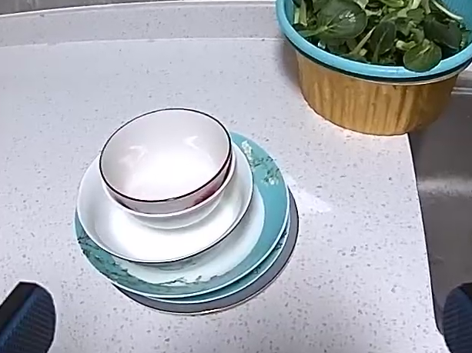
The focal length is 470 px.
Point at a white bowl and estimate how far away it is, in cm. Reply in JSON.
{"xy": [166, 161], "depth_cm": 43.2}
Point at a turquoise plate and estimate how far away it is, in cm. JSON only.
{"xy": [269, 182], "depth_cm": 46.0}
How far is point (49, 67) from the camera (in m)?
0.738
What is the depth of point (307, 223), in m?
0.493
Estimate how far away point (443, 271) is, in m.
0.691
